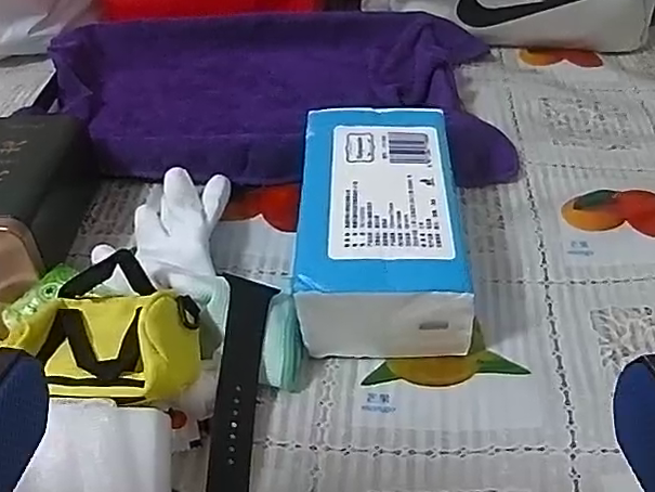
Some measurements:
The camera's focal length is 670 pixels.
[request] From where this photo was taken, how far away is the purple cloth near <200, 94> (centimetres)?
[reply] 56.8 centimetres
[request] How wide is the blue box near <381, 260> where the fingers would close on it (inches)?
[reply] 3.4 inches
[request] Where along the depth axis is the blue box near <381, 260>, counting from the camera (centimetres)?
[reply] 32.9 centimetres
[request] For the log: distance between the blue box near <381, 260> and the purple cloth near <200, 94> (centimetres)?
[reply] 29.6 centimetres
